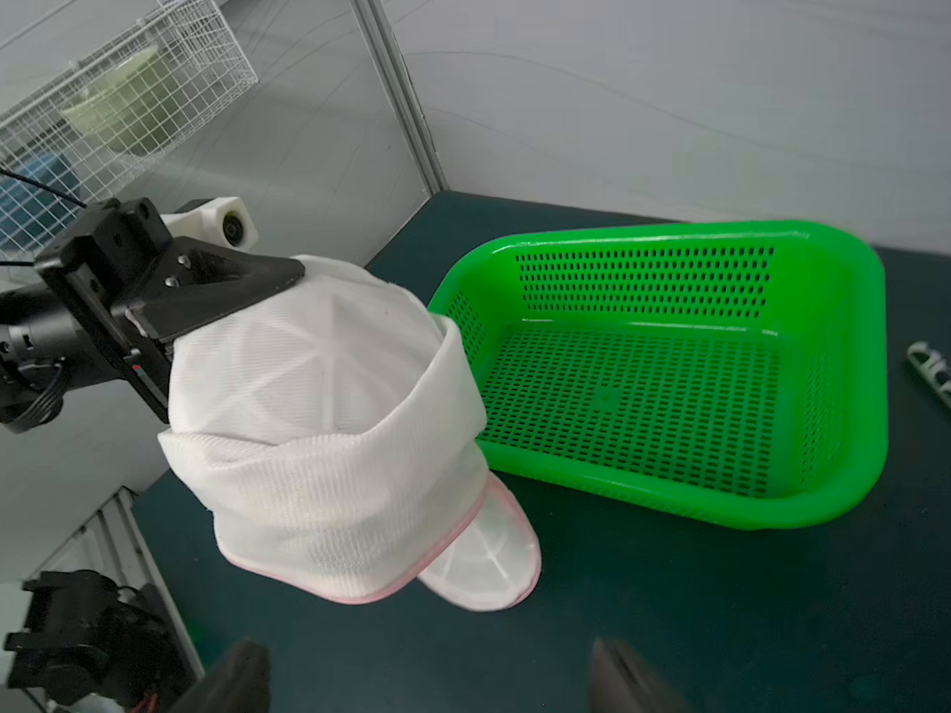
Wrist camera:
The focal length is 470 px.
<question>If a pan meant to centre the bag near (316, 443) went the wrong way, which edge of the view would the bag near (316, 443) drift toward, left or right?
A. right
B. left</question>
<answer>B</answer>
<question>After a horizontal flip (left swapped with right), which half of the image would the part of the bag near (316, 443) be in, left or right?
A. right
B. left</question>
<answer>A</answer>
